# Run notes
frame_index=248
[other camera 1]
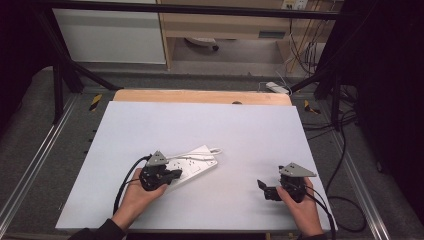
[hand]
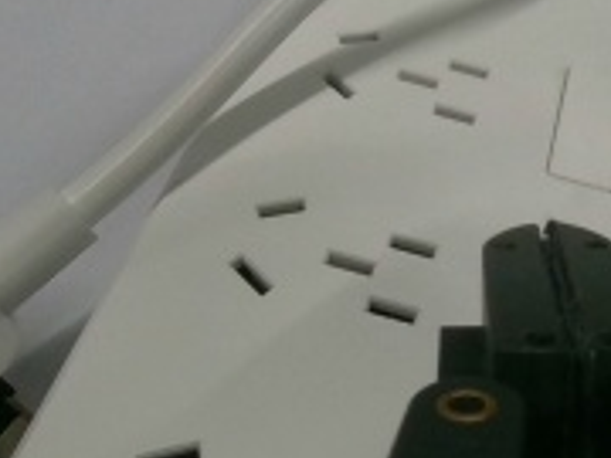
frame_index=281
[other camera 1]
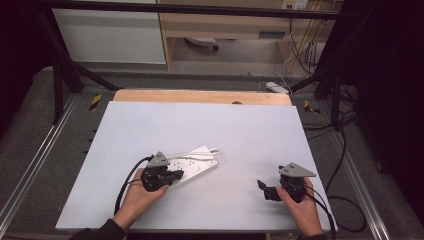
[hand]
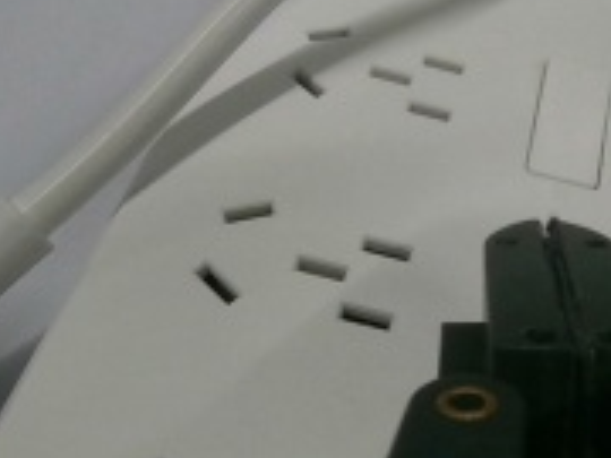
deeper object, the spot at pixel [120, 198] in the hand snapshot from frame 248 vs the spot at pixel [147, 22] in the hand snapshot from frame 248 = the spot at pixel [147, 22] in the hand snapshot from frame 248
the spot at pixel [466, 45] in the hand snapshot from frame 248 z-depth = 15cm
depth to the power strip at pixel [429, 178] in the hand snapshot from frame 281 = 13cm
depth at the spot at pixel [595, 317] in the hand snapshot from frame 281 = 8cm
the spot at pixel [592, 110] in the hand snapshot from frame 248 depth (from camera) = 14cm
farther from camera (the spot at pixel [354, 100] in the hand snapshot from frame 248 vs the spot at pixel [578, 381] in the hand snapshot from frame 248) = the spot at pixel [354, 100] in the hand snapshot from frame 248
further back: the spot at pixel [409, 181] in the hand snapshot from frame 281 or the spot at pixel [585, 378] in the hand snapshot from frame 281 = the spot at pixel [409, 181] in the hand snapshot from frame 281
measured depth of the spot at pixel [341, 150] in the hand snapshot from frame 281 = 13cm
